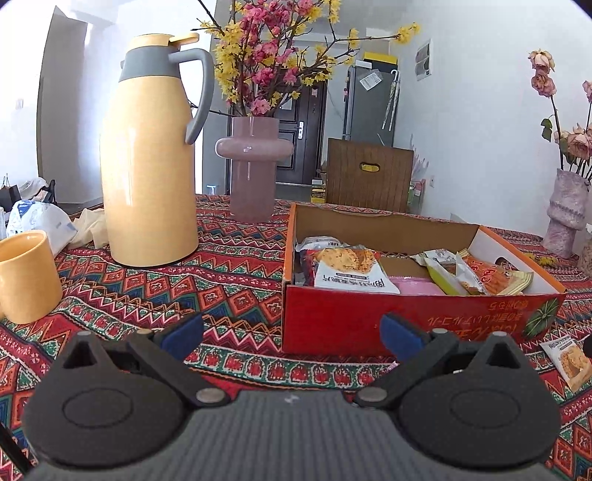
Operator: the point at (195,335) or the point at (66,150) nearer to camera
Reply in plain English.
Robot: Pretty sure it's the point at (195,335).
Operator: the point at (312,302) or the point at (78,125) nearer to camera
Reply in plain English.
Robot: Pretty sure it's the point at (312,302).
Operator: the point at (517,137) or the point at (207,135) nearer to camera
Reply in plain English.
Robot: Pretty sure it's the point at (517,137).
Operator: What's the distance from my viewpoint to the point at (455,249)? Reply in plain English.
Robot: The point at (455,249) sits about 16.3 inches away.
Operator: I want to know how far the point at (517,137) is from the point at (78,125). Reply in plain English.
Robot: They're about 163.5 inches apart.
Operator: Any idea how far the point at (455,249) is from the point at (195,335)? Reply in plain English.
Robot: That's roughly 17.2 inches.
